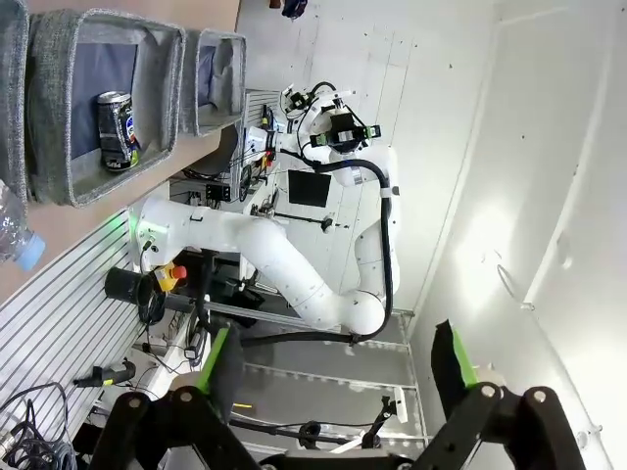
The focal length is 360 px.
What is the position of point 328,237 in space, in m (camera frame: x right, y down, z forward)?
(0.135, -0.034, 4.033)

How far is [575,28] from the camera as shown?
168.4 centimetres

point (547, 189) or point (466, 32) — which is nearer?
point (547, 189)

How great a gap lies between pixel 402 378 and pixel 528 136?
2869 millimetres

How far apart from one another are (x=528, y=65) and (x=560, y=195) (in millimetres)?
1271

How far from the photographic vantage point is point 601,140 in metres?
1.592

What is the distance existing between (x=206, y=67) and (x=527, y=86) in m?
2.799

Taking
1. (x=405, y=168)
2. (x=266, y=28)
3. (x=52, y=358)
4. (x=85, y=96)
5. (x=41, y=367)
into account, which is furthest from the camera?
(x=405, y=168)

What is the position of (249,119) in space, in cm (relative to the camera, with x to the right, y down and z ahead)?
(-38.6, -69.1, 193.2)

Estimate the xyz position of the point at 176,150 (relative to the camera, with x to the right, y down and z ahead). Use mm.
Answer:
(-317, -204, 746)

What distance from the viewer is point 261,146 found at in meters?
2.048

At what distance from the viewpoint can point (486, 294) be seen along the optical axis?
290.8cm

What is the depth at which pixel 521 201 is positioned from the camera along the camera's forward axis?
2513 mm

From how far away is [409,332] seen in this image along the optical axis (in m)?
4.607

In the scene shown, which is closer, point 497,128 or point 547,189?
point 547,189

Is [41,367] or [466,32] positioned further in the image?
[466,32]

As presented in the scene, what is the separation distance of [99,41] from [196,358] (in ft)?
3.346

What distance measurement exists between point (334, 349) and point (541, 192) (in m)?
2.697

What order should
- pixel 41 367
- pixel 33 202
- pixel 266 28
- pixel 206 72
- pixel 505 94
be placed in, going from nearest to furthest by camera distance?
pixel 33 202 < pixel 41 367 < pixel 206 72 < pixel 505 94 < pixel 266 28

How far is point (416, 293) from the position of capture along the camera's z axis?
438.4cm

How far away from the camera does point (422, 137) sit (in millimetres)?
3520

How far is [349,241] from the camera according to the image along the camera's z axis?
4048mm

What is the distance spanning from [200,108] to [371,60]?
9.584 ft
